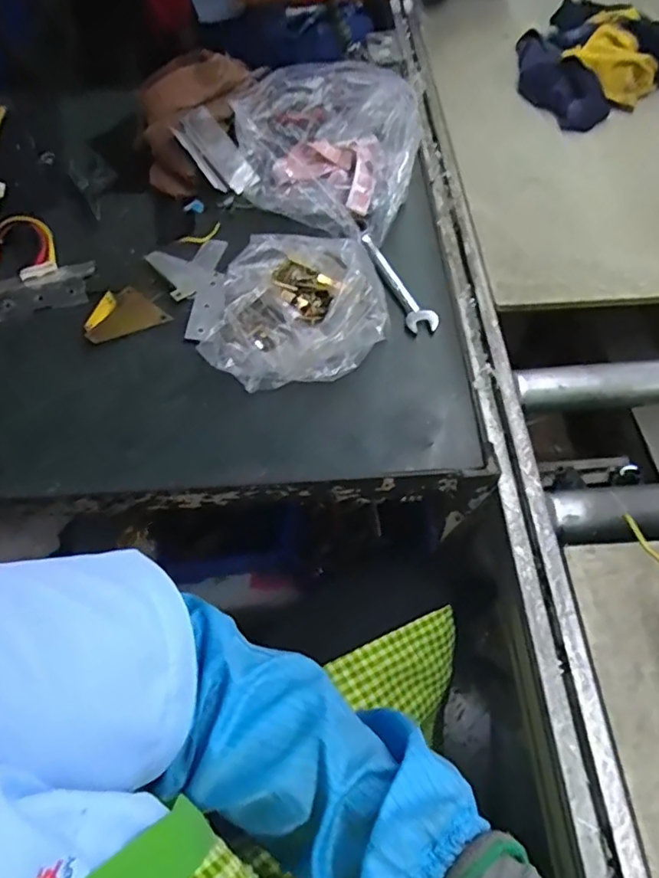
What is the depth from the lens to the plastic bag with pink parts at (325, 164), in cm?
72.4
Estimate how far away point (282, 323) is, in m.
0.56
